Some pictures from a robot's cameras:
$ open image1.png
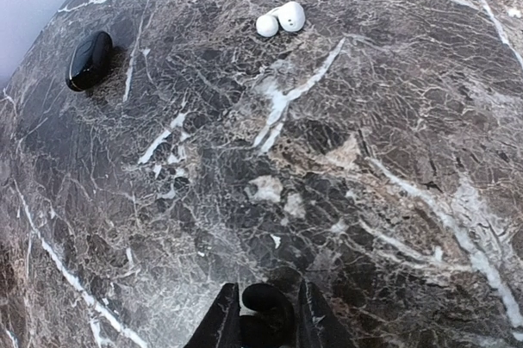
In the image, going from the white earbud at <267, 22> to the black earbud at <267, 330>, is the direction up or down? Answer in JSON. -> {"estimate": "down"}
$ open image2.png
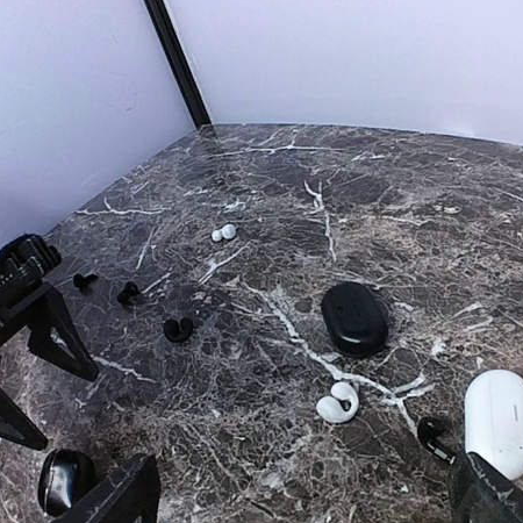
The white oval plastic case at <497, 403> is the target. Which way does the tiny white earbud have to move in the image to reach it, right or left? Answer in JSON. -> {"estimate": "right"}
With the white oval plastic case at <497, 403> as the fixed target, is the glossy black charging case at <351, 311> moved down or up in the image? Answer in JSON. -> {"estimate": "down"}
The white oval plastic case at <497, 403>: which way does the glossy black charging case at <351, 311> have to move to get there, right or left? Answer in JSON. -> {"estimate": "right"}
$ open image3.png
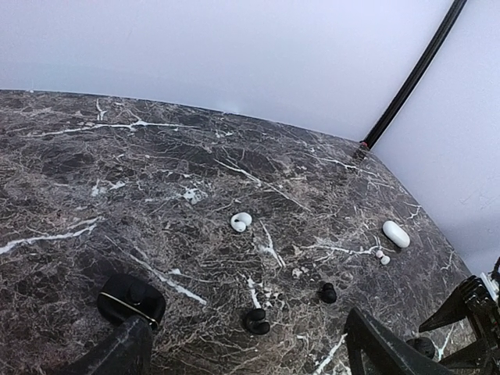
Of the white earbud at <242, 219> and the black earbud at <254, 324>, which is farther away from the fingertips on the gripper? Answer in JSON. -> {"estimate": "white earbud"}
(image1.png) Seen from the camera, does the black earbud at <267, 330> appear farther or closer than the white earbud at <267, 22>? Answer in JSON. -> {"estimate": "closer"}
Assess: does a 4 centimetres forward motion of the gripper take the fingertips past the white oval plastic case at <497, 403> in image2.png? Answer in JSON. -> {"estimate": false}
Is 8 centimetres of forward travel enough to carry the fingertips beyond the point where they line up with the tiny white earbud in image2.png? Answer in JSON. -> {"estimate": false}
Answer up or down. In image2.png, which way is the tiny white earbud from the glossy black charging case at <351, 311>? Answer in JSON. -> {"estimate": "down"}
